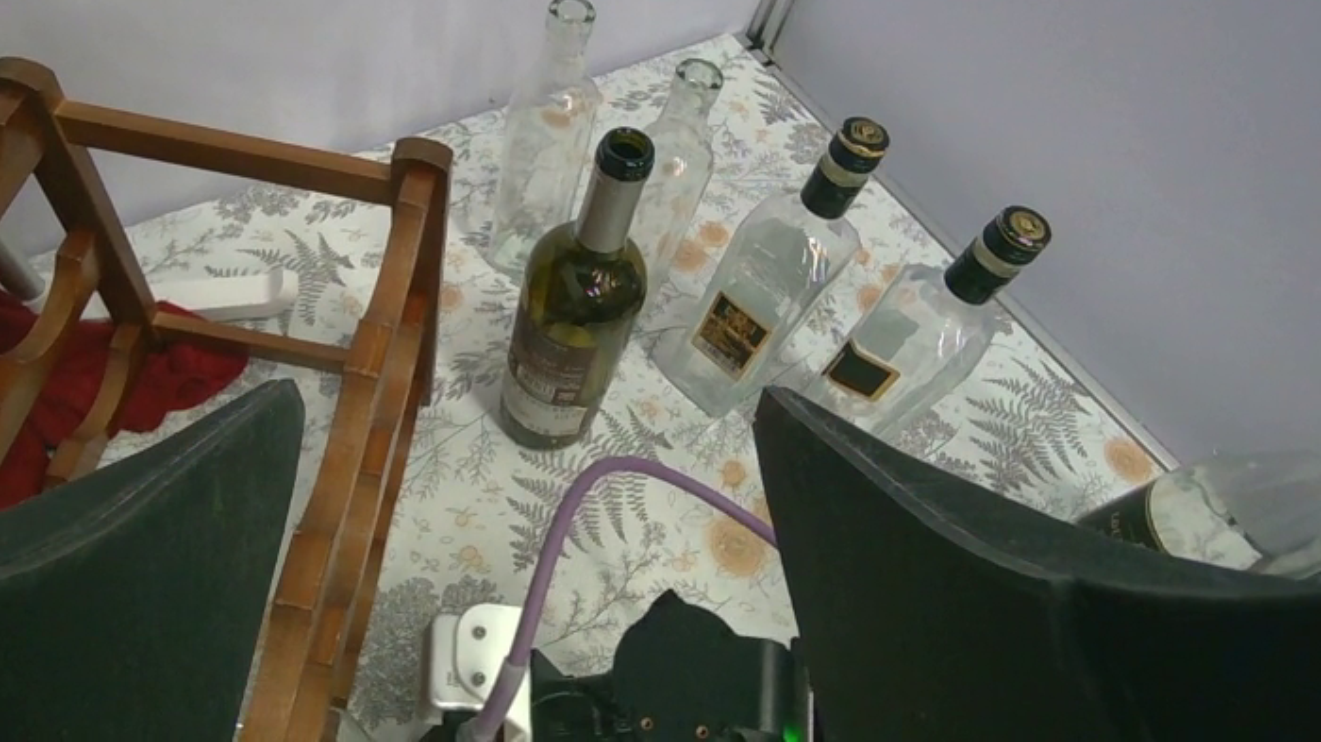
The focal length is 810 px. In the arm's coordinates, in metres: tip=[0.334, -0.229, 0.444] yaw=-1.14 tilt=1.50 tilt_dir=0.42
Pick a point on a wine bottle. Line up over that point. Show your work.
Wine bottle: pixel (582, 297)
Going straight down, the gripper lands at: (453, 673)
Error right in the picture ≈ 0.060 m
Error up in the picture ≈ 0.197 m
Picture right, in the arm's axes = (cos(yaw), sin(yaw)) = (cos(-1.14), sin(-1.14)) = (0.418, -0.909)
Picture up, in the arm's axes = (-sin(yaw), cos(yaw)) = (0.909, 0.418)
Move = error right × picture right + error up × picture up = 0.060 × (0.418, -0.909) + 0.197 × (0.909, 0.418) = (0.204, 0.028) m
New position = tip + move = (0.334, -0.229) + (0.204, 0.028) = (0.538, -0.201) m
Distance to move = √(0.204² + 0.028²) = 0.206 m
Lined up already (within 0.02 m)? 0.206 ≥ 0.02, so no
